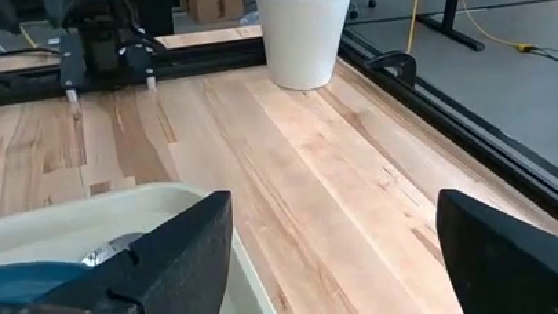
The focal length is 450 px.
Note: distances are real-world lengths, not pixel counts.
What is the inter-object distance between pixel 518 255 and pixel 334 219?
1.156 ft

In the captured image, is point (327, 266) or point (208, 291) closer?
point (208, 291)

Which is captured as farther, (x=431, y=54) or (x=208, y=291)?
(x=431, y=54)

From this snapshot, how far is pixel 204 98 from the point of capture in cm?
61.8

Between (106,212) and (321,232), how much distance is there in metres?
0.19

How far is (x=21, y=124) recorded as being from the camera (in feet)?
1.83

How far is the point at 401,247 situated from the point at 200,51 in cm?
46.5

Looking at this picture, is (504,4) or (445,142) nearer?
(445,142)

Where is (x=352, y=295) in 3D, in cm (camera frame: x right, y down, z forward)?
(5.7, 10.8, 35.5)

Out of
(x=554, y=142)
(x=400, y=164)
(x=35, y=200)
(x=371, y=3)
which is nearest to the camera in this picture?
(x=35, y=200)

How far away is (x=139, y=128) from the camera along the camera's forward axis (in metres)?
0.55

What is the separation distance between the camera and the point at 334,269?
37.5cm

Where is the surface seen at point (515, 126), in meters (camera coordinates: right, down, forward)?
(1.218, -0.159, 2.247)

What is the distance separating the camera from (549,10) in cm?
387.8

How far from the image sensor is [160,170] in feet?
1.59

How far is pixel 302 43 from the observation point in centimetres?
59.4

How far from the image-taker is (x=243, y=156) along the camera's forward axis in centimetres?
50.7

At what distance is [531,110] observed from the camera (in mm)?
2371

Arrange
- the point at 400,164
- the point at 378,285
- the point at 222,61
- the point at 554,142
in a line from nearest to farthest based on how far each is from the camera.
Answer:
the point at 378,285, the point at 400,164, the point at 222,61, the point at 554,142

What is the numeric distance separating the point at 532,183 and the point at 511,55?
9.781ft

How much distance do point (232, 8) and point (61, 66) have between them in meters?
2.94

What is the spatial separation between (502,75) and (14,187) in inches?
113.61

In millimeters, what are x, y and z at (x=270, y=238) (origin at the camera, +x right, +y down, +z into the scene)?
(-7, 72, 403)
